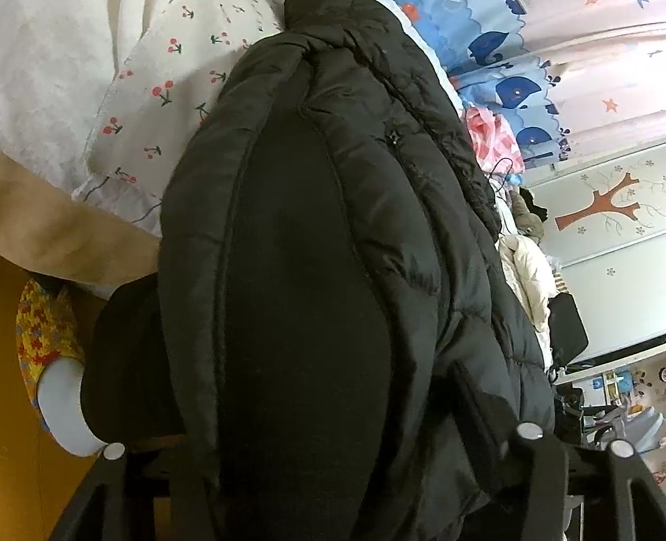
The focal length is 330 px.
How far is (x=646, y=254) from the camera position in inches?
47.05

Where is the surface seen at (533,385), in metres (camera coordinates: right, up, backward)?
(0.190, -0.109, -0.257)

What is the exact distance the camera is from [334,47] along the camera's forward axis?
0.188 meters

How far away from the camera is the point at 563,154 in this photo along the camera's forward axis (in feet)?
4.847

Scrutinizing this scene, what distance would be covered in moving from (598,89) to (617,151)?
0.595 m

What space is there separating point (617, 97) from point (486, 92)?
2.545 ft

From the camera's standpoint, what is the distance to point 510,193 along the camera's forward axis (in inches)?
50.99

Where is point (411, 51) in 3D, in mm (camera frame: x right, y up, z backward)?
(76, 236, -287)

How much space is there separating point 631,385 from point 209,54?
7.479 ft

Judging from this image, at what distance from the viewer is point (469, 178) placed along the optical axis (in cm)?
37.5

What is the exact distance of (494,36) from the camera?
0.991 metres

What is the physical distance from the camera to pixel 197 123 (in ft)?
0.619

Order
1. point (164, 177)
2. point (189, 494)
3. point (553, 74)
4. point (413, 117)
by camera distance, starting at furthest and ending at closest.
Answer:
point (553, 74) > point (413, 117) > point (164, 177) > point (189, 494)

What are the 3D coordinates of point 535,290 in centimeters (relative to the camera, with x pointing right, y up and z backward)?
(59.2, -5.4, -83.3)

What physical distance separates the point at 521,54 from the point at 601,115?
1.941 ft

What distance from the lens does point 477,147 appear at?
1.074m

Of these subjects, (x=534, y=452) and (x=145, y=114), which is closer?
(x=534, y=452)

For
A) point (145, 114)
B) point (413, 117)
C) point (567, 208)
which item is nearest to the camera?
point (145, 114)

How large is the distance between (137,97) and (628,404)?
2.396 m

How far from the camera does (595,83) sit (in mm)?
976

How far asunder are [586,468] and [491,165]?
1292 millimetres

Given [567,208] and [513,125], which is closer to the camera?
[513,125]

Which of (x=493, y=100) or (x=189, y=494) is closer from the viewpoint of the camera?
(x=189, y=494)
